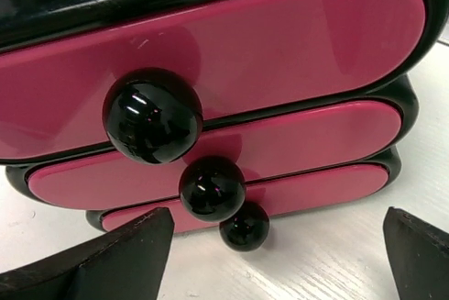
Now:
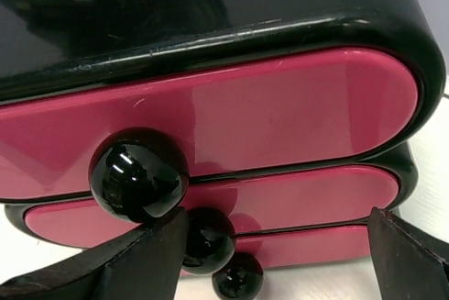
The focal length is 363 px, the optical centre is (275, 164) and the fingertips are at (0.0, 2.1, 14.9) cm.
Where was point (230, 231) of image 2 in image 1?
[240, 178]
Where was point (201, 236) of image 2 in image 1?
[211, 184]
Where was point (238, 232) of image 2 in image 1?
[247, 179]
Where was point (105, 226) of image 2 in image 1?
[110, 182]
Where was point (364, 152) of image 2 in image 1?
[369, 84]
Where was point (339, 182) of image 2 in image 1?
[344, 119]
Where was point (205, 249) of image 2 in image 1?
[215, 198]
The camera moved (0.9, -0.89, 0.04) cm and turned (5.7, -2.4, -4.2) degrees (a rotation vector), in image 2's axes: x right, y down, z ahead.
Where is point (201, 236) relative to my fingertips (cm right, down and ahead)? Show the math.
In image 1: (211, 184)
Lens distortion: small
With the camera's turn undone = (211, 184) rotated by (-5.7, 2.4, 4.2) degrees = (223, 216)
Disparity in x = 223 - 201 = 22 px
Pixels from centre = 223 - 275 = -52 px
Depth = (focal length * move right - pixels from centre * move ahead) / disparity = (363 * 0.9 - (-52) * 0.04) / 22 = (326.7 - (-2.08)) / 22 = 328.78 / 22 = 14.9 cm
Right of the camera = (x - centre x) * depth / focal length = (201 - 275) * 14.9 / 363 = -3.0 cm
Down from the camera = (y - centre y) * depth / focal length = (236 - 164) * 14.9 / 363 = 3.0 cm
From the fingertips = (right, down, depth) - fingertips = (-3.0, 3.0, 14.9) - (0.0, 2.1, 14.9) = (-3.0, 0.9, 0.0) cm
Would closing now pinch that exact spot? maybe
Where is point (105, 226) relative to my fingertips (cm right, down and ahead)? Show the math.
In image 1: (110, 182)
Lens distortion: small
With the camera's turn undone = (110, 182) rotated by (-5.7, 2.4, 4.2) degrees = (125, 206)
Disparity in x = 125 - 105 = 20 px
Pixels from centre = 125 - 275 = -150 px
Depth = (focal length * move right - pixels from centre * move ahead) / disparity = (363 * 0.9 - (-150) * 0.04) / 20 = (326.7 - (-6)) / 20 = 332.7 / 20 = 16.6 cm
Right of the camera = (x - centre x) * depth / focal length = (105 - 275) * 16.6 / 363 = -7.8 cm
Down from the camera = (y - centre y) * depth / focal length = (226 - 164) * 16.6 / 363 = 2.8 cm
From the fingertips = (right, down, depth) - fingertips = (-7.8, 2.8, 16.6) - (0.0, 2.1, 14.9) = (-7.8, 0.7, 1.7) cm
Would closing now pinch that exact spot? no
